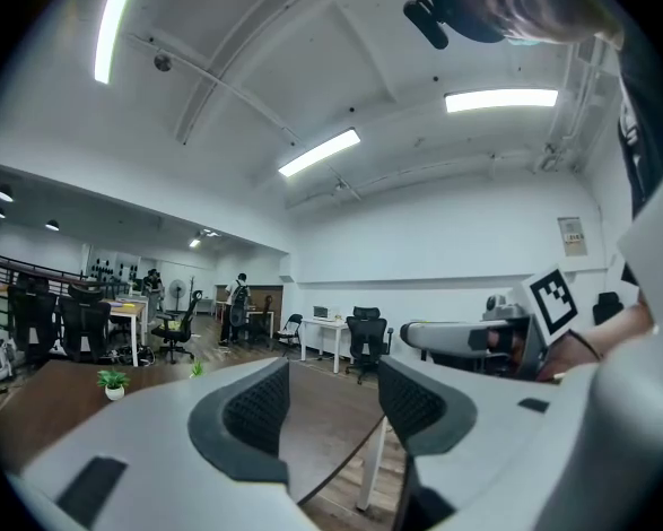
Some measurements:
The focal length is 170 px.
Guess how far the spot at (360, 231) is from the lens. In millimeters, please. 3083 mm
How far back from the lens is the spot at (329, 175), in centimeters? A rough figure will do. 293 cm
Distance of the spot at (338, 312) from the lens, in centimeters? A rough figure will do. 282 cm
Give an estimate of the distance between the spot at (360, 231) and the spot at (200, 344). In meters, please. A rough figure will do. 3.97 m
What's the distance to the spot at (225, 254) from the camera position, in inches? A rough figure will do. 208 in
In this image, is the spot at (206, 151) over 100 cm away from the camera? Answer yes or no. Yes
